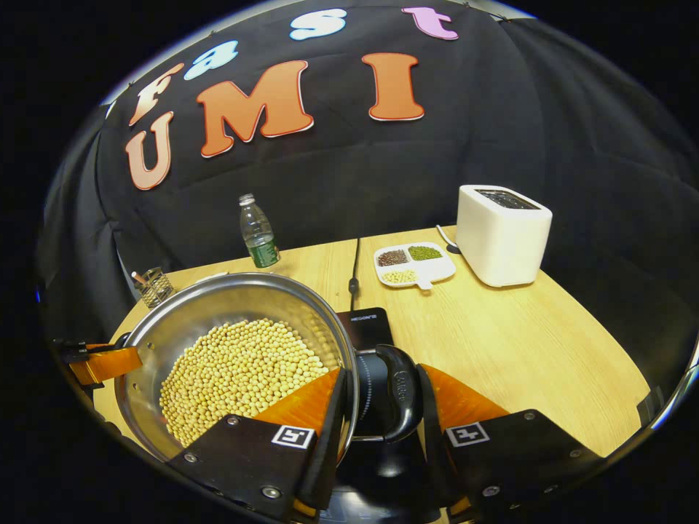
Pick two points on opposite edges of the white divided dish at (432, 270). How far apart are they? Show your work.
Actual size ≈ 15.7 cm
Edges: (376, 272), (451, 262)
Size in pixels = √((451 − 376)² + (272 − 262)²) = 76 px
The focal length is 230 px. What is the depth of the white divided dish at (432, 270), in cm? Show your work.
Depth = focal length × actual size / size in pixels = 230 × 15.7 / 76 = 47.5 cm
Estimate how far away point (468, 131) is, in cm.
56.3
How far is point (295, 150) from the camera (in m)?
0.549
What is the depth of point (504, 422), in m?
0.061
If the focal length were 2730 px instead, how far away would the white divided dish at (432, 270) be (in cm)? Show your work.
Depth = focal length × actual size / size in pixels = 2730 × 15.7 / 76 = 564.0 cm
